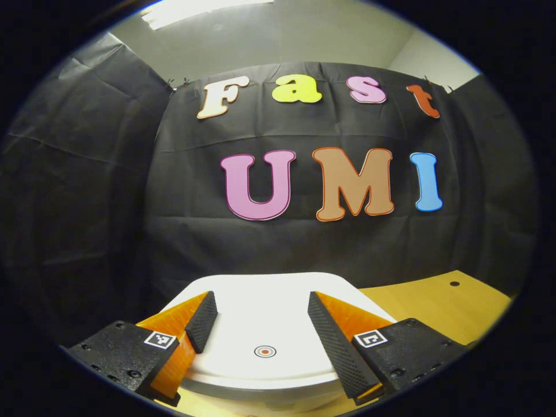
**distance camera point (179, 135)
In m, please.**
0.720 metres.

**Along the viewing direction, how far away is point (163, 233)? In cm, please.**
It's about 71.5 centimetres away.

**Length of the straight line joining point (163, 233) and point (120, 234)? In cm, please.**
Around 21.5 centimetres, point to point.

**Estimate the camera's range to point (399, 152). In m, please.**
Its depth is about 0.585 metres.

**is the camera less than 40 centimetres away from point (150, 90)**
No

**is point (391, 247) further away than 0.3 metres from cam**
Yes

